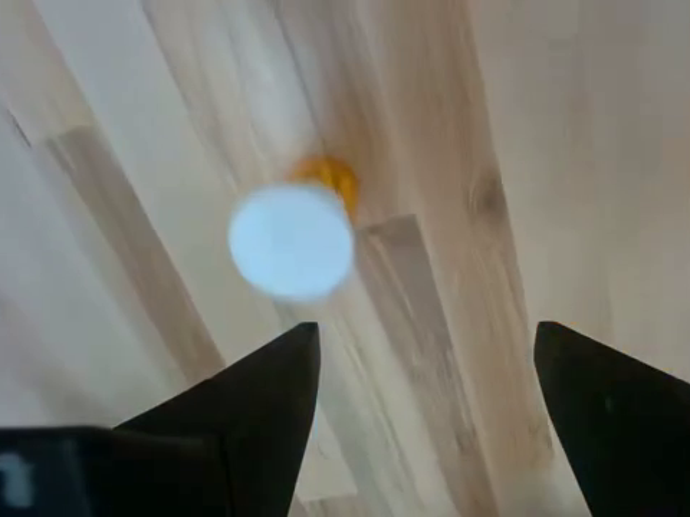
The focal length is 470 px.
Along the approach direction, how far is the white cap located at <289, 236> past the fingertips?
About 2.5 in.
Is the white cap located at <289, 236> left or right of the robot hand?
Going by the photo, left.
